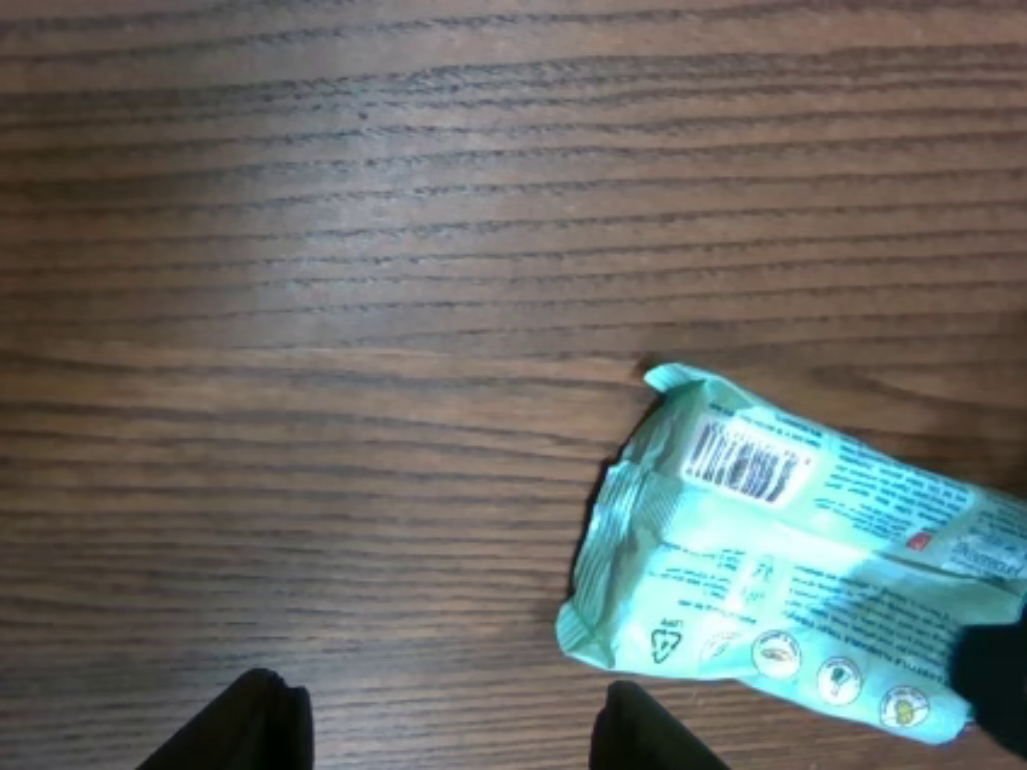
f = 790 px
### gripper aperture needed for the teal packet at x=793, y=565?
Options: 1.1 inches | 2.7 inches | 4.1 inches | 1.7 inches
2.7 inches

### Along the viewing direction, how far away is the teal packet at x=793, y=565?
Options: 11.0 inches | 7.7 inches
7.7 inches

### Roughly how long would you say the teal packet at x=793, y=565 is?
Options: 6.4 inches | 4.1 inches
4.1 inches

